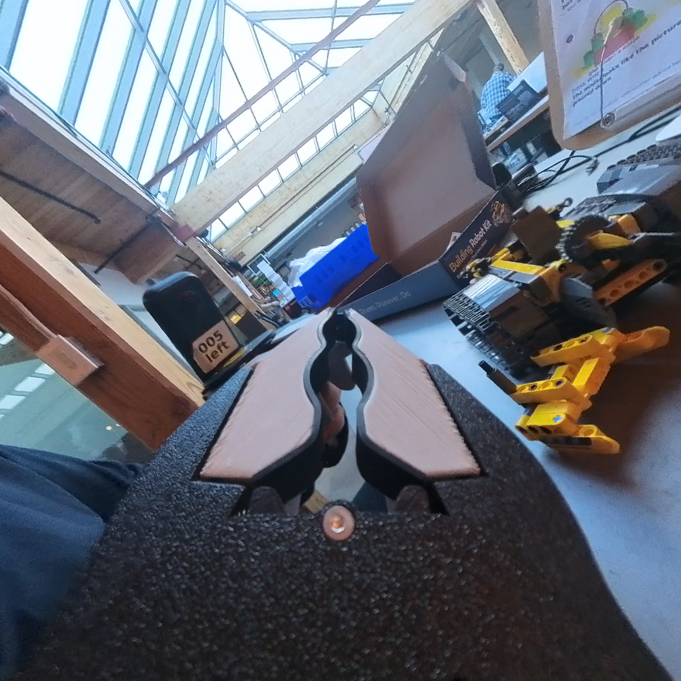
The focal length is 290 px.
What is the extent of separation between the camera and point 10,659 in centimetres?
15.4

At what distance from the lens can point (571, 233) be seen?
16.8cm

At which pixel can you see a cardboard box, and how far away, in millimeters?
[424, 177], 630 millimeters

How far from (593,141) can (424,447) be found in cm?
46.7

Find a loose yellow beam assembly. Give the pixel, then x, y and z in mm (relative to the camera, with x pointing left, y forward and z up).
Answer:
(575, 390), at (-114, 139, -24)

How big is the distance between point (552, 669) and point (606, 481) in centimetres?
13.3

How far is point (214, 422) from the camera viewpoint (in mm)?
75

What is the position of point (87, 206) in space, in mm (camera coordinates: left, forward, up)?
(3211, 3620, 1692)

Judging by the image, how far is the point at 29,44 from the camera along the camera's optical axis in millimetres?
2854

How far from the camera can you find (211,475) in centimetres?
6.3

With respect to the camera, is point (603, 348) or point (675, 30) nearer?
point (603, 348)

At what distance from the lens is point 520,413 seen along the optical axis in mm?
188

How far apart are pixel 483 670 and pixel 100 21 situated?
5.90 meters

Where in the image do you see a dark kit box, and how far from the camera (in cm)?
[401,291], 48.0 cm

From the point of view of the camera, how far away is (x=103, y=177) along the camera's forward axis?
316.7cm

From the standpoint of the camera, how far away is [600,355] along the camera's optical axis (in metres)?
0.15

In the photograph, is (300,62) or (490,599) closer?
(490,599)

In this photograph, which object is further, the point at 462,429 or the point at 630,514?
the point at 630,514

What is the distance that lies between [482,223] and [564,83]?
0.567 ft

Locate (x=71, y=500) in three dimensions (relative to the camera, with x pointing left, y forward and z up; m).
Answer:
(0.253, 0.269, -0.151)
